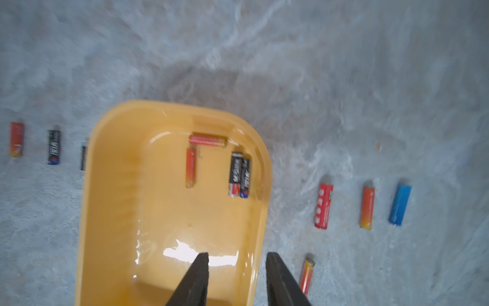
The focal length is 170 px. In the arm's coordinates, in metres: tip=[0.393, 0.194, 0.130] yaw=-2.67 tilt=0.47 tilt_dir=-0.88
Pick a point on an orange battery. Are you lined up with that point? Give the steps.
Orange battery: at (369, 191)
Spot straight below the gripper: (248, 206)
Gap right in the image ≈ 0.133 m
Gap up in the image ≈ 0.021 m
Image right, in the arm's axes = (cos(yaw), sin(yaw)) = (cos(-2.67), sin(-2.67)) = (-0.891, -0.454)
Image up, in the arm's axes = (-sin(yaw), cos(yaw)) = (0.454, -0.891)
Move = gap right · image right + gap up · image up = 0.133 · (-0.891, -0.454) + 0.021 · (0.454, -0.891) = (-0.109, -0.079) m
Goal = tip + move = (0.393, 0.194) + (-0.109, -0.079) = (0.284, 0.115) m
Distance to move = √((-0.109)² + (-0.079)²) = 0.135 m
Lined up (within 0.02 m)? 0.135 ≥ 0.02, so no
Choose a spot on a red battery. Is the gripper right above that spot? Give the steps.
Red battery: at (321, 218)
Spot straight below the gripper: (248, 206)
Gap right in the image ≈ 0.083 m
Gap up in the image ≈ -0.007 m
Image right, in the arm's axes = (cos(yaw), sin(yaw)) = (cos(-2.67), sin(-2.67)) = (-0.891, -0.454)
Image up, in the arm's axes = (-sin(yaw), cos(yaw)) = (0.454, -0.891)
Move = gap right · image right + gap up · image up = 0.083 · (-0.891, -0.454) + (-0.007) · (0.454, -0.891) = (-0.077, -0.031) m
Goal = tip + move = (0.393, 0.194) + (-0.077, -0.031) = (0.316, 0.163) m
Distance to move = √((-0.077)² + (-0.031)²) = 0.083 m
Lined up (within 0.02 m)? 0.083 ≥ 0.02, so no
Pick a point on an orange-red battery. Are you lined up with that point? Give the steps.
Orange-red battery: at (191, 151)
Spot straight below the gripper: (248, 206)
Gap right in the image ≈ -0.067 m
Gap up in the image ≈ 0.062 m
Image right, in the arm's axes = (cos(yaw), sin(yaw)) = (cos(-2.67), sin(-2.67)) = (-0.891, -0.454)
Image up, in the arm's axes = (-sin(yaw), cos(yaw)) = (0.454, -0.891)
Move = gap right · image right + gap up · image up = -0.067 · (-0.891, -0.454) + 0.062 · (0.454, -0.891) = (0.088, -0.025) m
Goal = tip + move = (0.393, 0.194) + (0.088, -0.025) = (0.481, 0.169) m
Distance to move = √(0.088² + (-0.025)²) = 0.091 m
Lined up (within 0.02 m)? 0.091 ≥ 0.02, so no
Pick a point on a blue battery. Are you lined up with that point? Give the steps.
Blue battery: at (401, 199)
Spot straight below the gripper: (248, 206)
Gap right in the image ≈ 0.166 m
Gap up in the image ≈ 0.014 m
Image right, in the arm's axes = (cos(yaw), sin(yaw)) = (cos(-2.67), sin(-2.67)) = (-0.891, -0.454)
Image up, in the arm's axes = (-sin(yaw), cos(yaw)) = (0.454, -0.891)
Move = gap right · image right + gap up · image up = 0.166 · (-0.891, -0.454) + 0.014 · (0.454, -0.891) = (-0.142, -0.088) m
Goal = tip + move = (0.393, 0.194) + (-0.142, -0.088) = (0.251, 0.106) m
Distance to move = √((-0.142)² + (-0.088)²) = 0.167 m
Lined up (within 0.02 m)? 0.167 ≥ 0.02, so no
